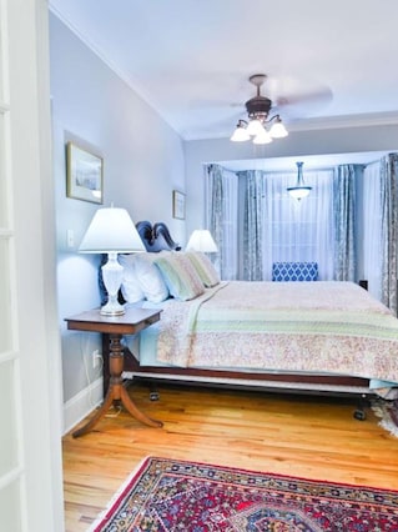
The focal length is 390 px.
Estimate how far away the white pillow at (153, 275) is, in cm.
308.0
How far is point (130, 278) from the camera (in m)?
3.105
